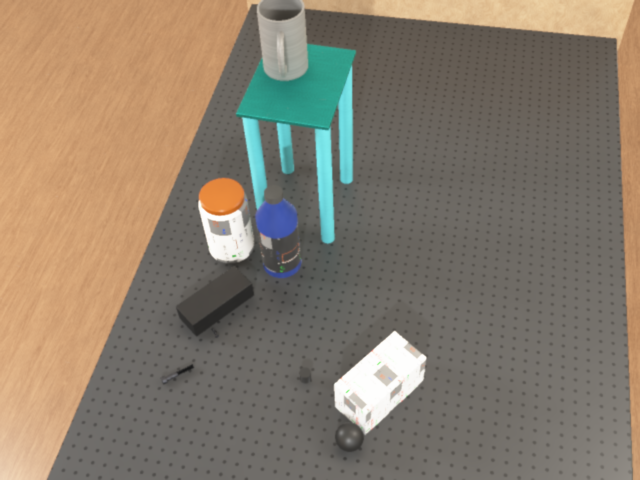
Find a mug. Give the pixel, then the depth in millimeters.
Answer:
[283,38], 1154 millimeters

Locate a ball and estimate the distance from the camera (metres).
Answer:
[349,437], 1.134 metres

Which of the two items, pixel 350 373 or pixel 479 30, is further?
pixel 479 30

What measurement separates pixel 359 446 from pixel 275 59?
60.0cm

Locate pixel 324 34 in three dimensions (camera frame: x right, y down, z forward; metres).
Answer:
(0.010, -0.470, 1.778)

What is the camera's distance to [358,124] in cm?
159.3

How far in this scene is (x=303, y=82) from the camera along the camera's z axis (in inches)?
48.47

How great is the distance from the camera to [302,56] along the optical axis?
1217 millimetres

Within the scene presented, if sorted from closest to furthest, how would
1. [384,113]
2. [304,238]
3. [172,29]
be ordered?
[304,238] < [384,113] < [172,29]

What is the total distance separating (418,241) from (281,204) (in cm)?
29.1

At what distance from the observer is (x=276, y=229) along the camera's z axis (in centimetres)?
125.9

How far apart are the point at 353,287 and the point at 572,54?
30.76 inches

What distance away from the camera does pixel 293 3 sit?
3.926 feet

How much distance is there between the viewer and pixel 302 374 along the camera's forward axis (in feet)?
4.013

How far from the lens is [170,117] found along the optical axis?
272.8cm

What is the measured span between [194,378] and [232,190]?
0.314m

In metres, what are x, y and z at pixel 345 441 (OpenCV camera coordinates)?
(0.037, 0.294, 1.134)

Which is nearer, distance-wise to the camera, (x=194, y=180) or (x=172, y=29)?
(x=194, y=180)

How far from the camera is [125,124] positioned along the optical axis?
8.906 ft
